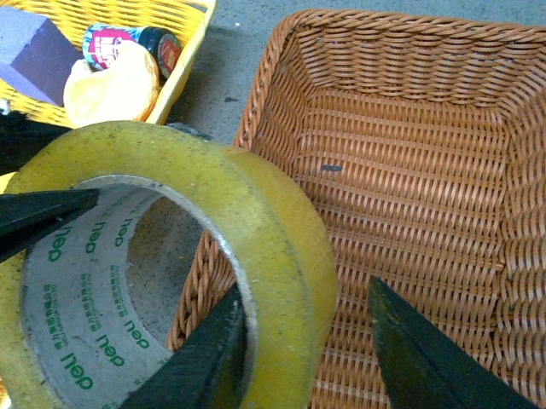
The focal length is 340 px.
If I drew a straight line from the spot at pixel (510, 342) to the spot at pixel (156, 70), how long would it be in inches?
Answer: Approximately 13.1 in
Give the 3D distance separating the spot at pixel (92, 230) and the spot at pixel (151, 240). Use inches.
Answer: Approximately 6.8 in
From where this photo was taken, how far away is the spot at pixel (241, 37) in inches?
Answer: Approximately 14.3 in
which of the spot at pixel (444, 308) and the spot at pixel (151, 240) does the camera see from farther away
Answer: The spot at pixel (151, 240)
Let me know how far beyond the spot at pixel (92, 230) the spot at pixel (510, 342) sits along the viewing direction. Use inches.
Answer: Approximately 3.8 in
What distance separates the spot at pixel (241, 37) from the spot at pixel (109, 32) in inches?
Answer: Approximately 5.1 in
